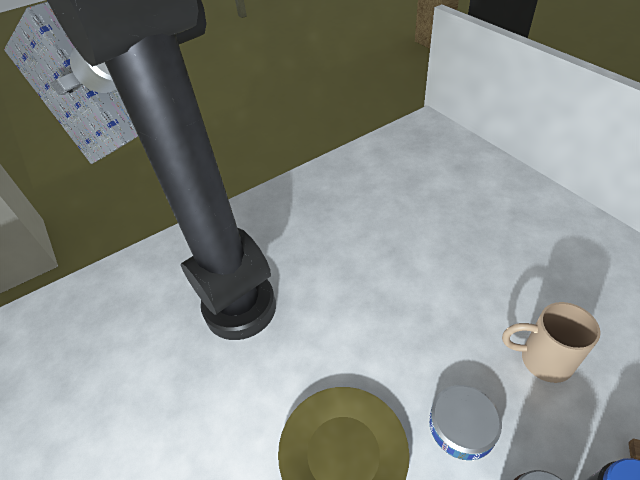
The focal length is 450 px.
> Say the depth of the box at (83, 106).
Approx. 71.0 cm
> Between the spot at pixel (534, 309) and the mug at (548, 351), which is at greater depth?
The spot at pixel (534, 309)
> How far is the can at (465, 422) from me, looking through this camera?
Approx. 55.0 cm
